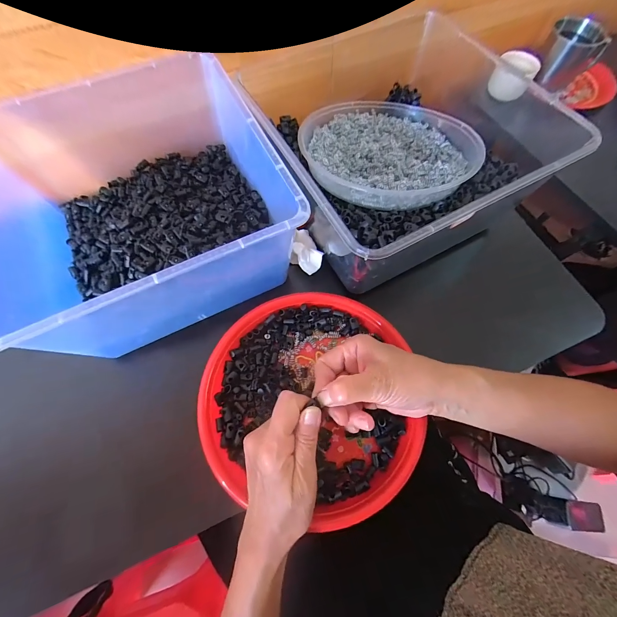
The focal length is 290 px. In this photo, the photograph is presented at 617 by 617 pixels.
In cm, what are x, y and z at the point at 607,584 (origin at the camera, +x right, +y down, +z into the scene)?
(19.7, 18.2, 19.0)

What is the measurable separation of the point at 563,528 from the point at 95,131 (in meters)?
1.073

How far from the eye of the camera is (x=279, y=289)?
0.426 metres

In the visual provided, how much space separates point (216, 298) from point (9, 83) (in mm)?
328

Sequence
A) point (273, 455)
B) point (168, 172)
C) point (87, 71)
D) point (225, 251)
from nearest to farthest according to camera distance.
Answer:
1. point (273, 455)
2. point (225, 251)
3. point (87, 71)
4. point (168, 172)

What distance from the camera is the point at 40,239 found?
1.194ft

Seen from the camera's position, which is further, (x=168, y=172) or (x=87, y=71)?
(x=168, y=172)

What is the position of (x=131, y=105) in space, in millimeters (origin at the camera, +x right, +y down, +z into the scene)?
(-228, -260, 385)

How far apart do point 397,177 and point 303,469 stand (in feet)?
1.120

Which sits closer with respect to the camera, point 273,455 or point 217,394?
point 273,455

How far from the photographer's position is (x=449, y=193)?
355 mm

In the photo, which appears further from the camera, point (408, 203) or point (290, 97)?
point (290, 97)

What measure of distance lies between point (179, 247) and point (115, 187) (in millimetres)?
190

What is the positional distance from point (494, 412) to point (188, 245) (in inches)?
13.85

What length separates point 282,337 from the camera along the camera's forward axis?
36.2cm

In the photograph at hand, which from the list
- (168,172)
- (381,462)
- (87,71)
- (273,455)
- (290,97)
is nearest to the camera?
(273,455)

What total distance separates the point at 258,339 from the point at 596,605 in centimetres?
33.4

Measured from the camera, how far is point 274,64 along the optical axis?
0.464m

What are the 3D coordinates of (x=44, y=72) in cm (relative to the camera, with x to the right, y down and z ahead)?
(-29.6, -26.4, 33.6)

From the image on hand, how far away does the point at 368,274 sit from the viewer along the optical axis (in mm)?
323

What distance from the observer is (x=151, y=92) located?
0.383 m

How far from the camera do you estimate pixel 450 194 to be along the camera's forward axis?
14.02 inches

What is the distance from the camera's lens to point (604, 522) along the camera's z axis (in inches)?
24.67
